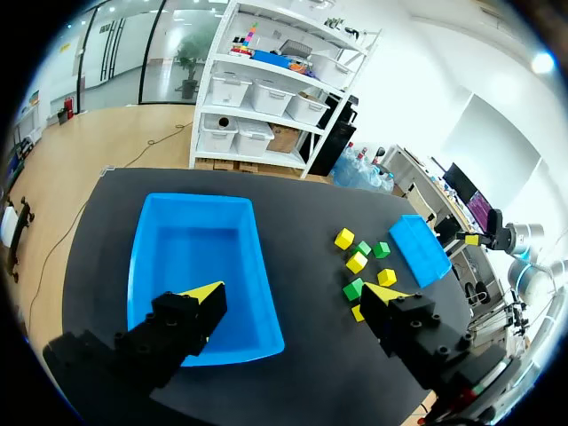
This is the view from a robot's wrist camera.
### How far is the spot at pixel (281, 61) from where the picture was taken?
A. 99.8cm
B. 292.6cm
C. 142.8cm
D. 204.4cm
A.

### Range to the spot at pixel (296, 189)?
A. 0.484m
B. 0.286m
A.

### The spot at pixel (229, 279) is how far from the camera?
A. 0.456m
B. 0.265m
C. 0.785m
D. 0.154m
B.

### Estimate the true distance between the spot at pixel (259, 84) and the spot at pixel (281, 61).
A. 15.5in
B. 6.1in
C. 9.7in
C.

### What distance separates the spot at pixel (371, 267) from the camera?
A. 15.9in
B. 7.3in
A.

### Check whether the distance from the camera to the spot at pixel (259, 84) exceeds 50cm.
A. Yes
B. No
A.

